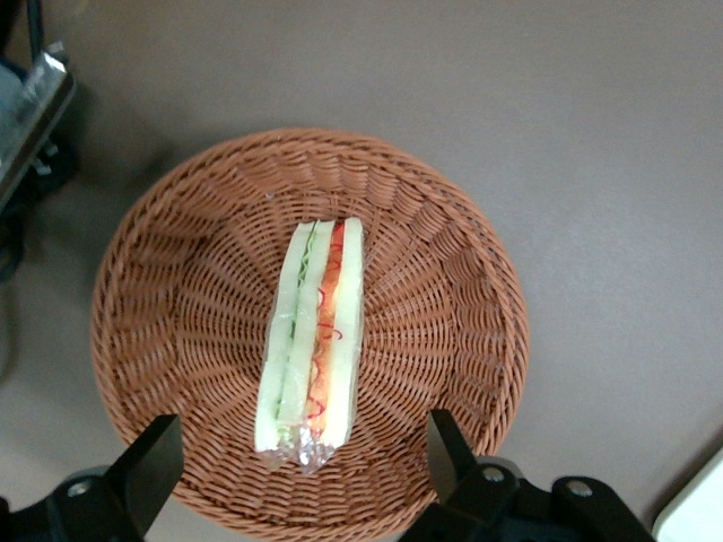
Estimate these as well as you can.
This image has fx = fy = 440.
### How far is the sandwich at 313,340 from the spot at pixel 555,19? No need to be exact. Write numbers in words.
twenty-seven centimetres

